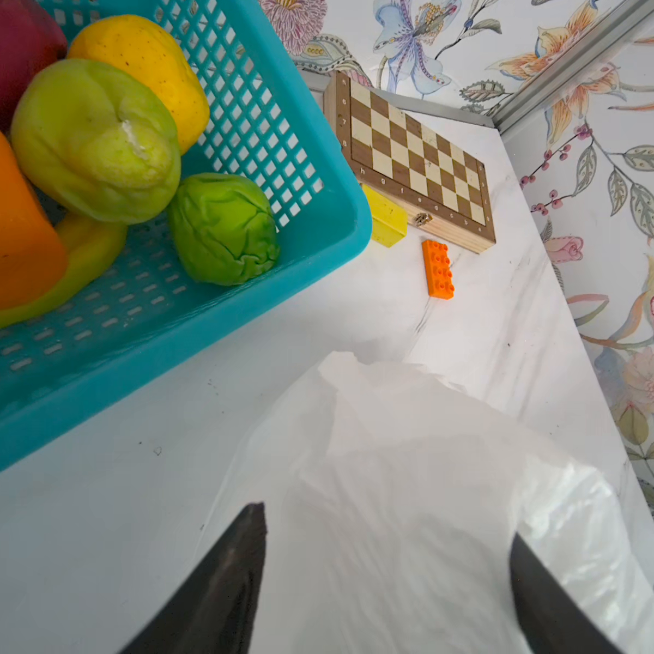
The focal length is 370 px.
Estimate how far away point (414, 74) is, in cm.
52.6
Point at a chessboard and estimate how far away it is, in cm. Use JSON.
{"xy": [399, 155], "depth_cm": 40.6}
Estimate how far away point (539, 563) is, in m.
0.07
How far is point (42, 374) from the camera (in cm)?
20.2
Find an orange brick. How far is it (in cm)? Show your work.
Position in the image: (435, 250)
Edge pixels: (434, 241), (442, 298)
Apparent size = sqrt((442 - 434)^2 + (298 - 241)^2) = 58 px
True size ≈ 6.4 cm
Distance from the camera = focal length * true size / apparent size = 370 * 6.4 / 58 = 40.8 cm
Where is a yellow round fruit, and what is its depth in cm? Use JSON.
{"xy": [126, 42], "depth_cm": 20.6}
